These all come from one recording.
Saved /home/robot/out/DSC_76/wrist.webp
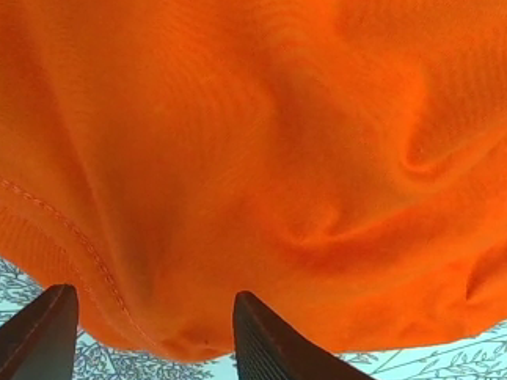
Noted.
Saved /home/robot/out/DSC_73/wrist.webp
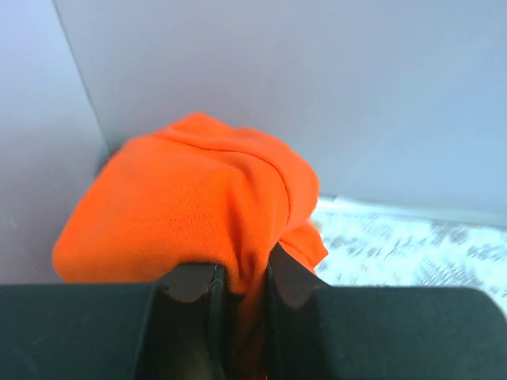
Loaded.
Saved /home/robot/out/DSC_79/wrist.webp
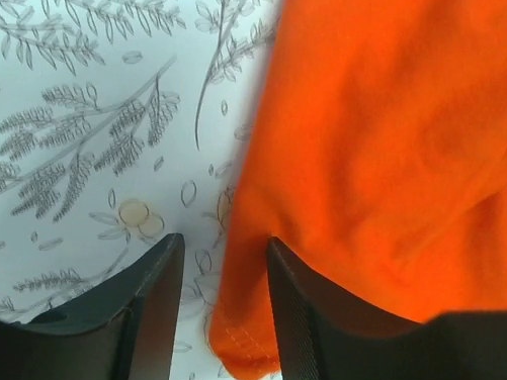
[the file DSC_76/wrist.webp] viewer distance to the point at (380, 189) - 0.17 metres
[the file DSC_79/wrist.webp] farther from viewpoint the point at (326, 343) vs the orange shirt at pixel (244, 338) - the orange shirt at pixel (244, 338)
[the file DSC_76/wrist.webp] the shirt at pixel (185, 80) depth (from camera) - 0.15 metres
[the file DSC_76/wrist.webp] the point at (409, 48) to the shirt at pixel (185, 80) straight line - 0.05 metres
